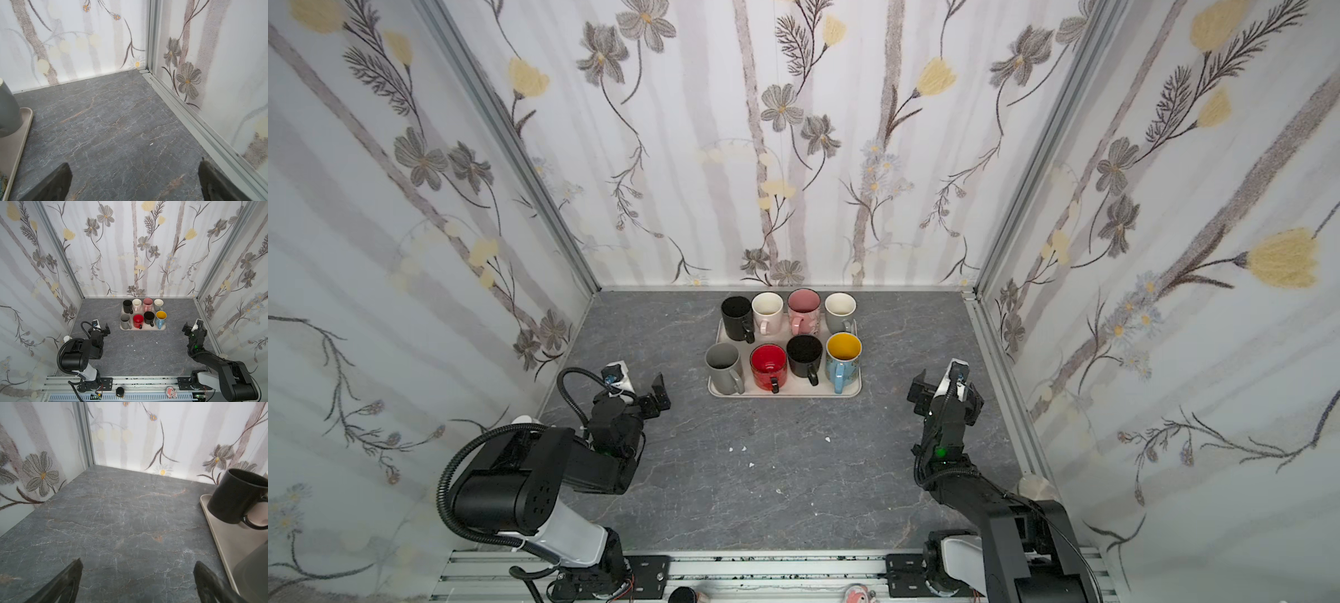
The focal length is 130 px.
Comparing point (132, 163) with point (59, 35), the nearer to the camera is point (132, 163).
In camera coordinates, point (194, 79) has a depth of 14.3 inches.
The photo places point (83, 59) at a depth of 18.5 inches.
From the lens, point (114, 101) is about 14.5 inches away.
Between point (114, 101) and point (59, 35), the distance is 10.8 inches.
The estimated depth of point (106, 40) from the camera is 18.4 inches.
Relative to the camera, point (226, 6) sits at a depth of 9.5 inches.
